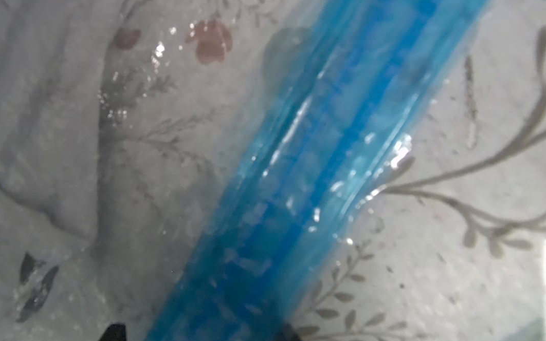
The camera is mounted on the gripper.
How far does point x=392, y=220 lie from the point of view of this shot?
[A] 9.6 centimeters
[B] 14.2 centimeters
[A]
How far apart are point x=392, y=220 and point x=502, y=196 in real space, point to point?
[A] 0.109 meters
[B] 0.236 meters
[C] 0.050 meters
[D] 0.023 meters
[D]
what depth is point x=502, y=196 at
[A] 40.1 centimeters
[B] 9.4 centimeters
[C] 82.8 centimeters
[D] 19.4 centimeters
[B]
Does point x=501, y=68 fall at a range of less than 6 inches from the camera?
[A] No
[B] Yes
[B]
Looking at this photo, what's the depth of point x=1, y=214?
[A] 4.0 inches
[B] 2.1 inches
[A]
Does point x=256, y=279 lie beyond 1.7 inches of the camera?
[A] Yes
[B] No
[A]
